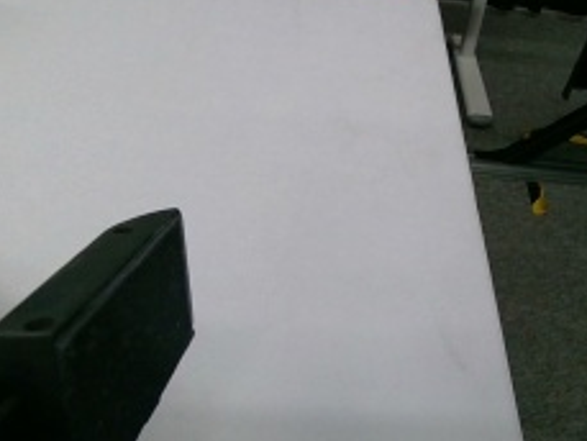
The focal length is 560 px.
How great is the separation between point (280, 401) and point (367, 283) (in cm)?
4.4

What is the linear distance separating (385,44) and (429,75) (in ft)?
0.118

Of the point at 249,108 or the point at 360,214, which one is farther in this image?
the point at 249,108

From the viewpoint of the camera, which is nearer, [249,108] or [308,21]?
[249,108]

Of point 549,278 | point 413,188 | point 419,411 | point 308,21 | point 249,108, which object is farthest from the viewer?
point 549,278

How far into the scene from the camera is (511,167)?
4.167 ft

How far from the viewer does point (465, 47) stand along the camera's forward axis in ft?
5.328

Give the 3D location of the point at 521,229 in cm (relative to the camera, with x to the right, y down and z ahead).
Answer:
(49.8, 2.0, 116.5)

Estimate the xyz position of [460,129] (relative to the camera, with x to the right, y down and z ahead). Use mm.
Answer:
(71, -39, 229)

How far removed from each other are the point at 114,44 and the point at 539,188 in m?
1.173

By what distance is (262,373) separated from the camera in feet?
0.466

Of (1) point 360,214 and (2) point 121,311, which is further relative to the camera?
(1) point 360,214

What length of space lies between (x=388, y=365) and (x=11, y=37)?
0.234 metres

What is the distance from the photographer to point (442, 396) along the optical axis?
13.6 centimetres

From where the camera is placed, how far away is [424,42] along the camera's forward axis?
0.945ft

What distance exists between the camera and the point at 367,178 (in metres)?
0.201

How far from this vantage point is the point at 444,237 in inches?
7.04

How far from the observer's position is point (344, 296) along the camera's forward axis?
0.526 feet

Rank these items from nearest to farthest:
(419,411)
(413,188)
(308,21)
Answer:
(419,411)
(413,188)
(308,21)

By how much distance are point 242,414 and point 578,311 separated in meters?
1.036

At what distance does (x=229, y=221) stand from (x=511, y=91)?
5.223 feet

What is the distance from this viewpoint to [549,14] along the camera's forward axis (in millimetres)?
2044

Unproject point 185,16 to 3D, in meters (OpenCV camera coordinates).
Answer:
(-0.056, -0.107, 0.296)
